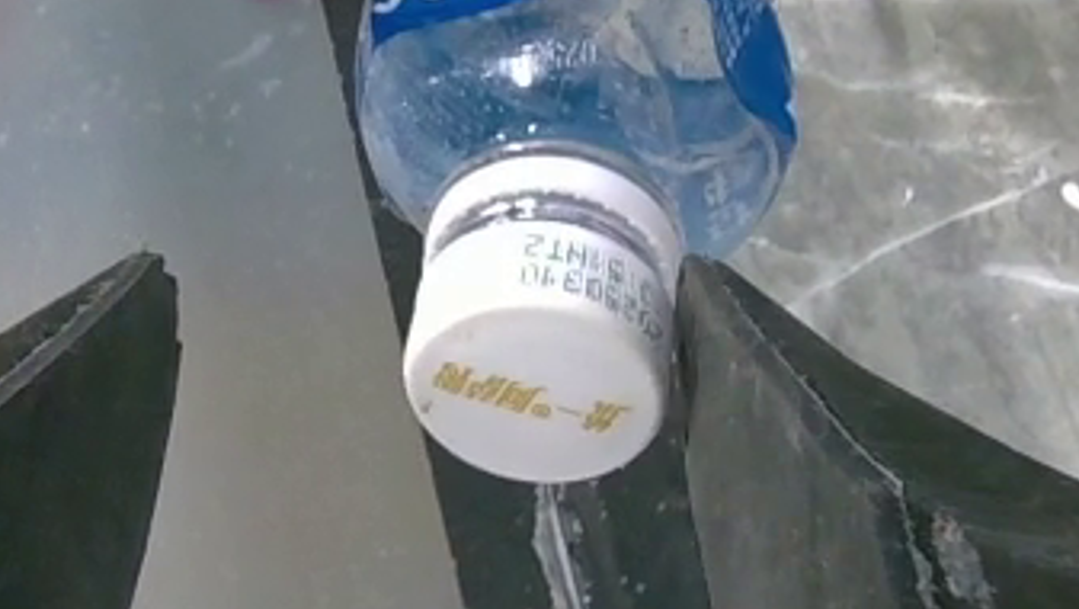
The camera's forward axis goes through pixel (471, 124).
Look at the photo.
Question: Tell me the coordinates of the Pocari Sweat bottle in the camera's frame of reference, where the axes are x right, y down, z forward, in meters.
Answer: (0.014, -0.006, 0.165)

